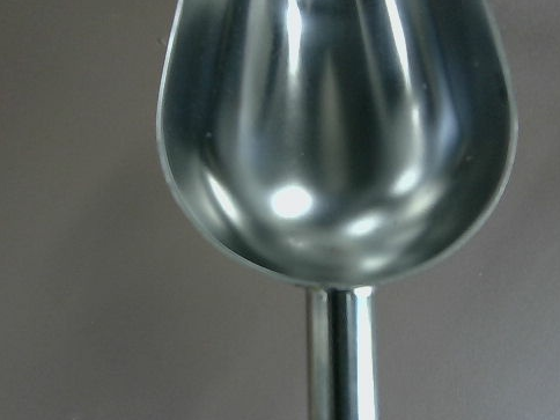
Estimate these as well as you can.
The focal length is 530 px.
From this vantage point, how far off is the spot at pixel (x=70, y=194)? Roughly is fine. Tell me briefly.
Roughly 0.32 m from the viewpoint.

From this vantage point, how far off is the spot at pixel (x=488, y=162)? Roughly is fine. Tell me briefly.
Roughly 0.18 m from the viewpoint.

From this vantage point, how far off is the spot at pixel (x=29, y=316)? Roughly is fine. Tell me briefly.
Roughly 0.32 m from the viewpoint.

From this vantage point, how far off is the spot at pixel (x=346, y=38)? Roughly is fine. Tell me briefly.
Roughly 0.17 m from the viewpoint.

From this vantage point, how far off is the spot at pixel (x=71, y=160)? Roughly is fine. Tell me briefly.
Roughly 0.33 m from the viewpoint.

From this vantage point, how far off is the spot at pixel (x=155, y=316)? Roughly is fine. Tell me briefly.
Roughly 0.32 m from the viewpoint.

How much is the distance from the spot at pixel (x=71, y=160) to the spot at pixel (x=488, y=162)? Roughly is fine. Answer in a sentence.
I'd say 0.25 m.

